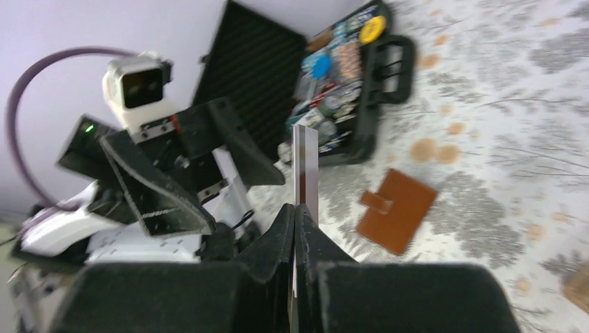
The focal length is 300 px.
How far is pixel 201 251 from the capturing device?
56.2 centimetres

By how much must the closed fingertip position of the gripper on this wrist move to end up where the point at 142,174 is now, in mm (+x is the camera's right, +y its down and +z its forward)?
(-126, -15, 96)

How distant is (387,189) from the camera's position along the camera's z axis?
16.72 inches

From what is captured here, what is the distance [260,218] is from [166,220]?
1.559ft

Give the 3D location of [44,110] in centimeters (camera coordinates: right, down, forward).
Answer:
(-52.7, -12.4, 61.9)

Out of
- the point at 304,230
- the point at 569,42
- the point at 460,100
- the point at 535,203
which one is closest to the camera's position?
the point at 304,230

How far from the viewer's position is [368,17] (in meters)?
0.572

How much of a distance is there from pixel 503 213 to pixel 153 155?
38.8 cm

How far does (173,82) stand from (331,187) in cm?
44.8

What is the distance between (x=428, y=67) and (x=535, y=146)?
216 mm

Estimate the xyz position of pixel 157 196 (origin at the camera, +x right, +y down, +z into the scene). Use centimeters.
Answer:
(-12.3, 2.4, 26.4)

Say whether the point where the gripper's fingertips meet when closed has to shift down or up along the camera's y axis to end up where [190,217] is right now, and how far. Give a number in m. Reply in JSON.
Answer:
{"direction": "down", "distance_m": 0.020}

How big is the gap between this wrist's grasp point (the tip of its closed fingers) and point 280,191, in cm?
56.1

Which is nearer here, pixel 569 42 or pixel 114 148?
pixel 114 148

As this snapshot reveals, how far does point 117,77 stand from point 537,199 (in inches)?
17.26

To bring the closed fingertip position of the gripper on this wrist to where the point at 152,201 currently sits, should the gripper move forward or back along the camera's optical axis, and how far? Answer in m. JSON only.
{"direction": "forward", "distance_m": 0.118}

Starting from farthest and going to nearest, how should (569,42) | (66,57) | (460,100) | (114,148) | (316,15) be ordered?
1. (316,15)
2. (66,57)
3. (460,100)
4. (569,42)
5. (114,148)

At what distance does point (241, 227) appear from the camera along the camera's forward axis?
77.5cm

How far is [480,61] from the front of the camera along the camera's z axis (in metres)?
0.427

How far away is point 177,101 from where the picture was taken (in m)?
0.727

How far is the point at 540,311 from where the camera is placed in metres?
0.293

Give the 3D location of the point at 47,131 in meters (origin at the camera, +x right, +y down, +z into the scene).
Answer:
(-0.538, -0.083, 0.640)

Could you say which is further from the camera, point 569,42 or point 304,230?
point 569,42

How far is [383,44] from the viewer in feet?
1.748

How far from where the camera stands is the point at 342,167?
22.51 inches

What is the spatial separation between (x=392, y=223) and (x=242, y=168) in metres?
0.227

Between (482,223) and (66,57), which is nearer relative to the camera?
(482,223)
